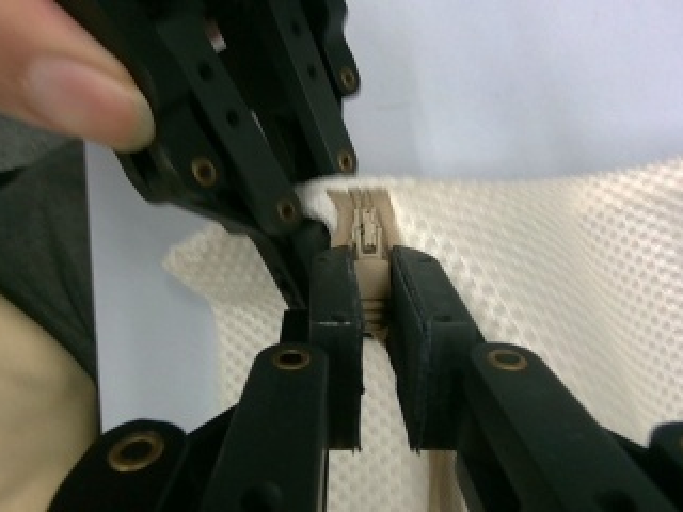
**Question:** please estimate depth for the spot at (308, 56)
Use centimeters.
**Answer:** 11.0 centimetres

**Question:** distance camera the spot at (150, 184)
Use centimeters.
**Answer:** 9.5 centimetres

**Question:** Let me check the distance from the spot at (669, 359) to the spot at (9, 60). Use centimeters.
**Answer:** 18.9 centimetres

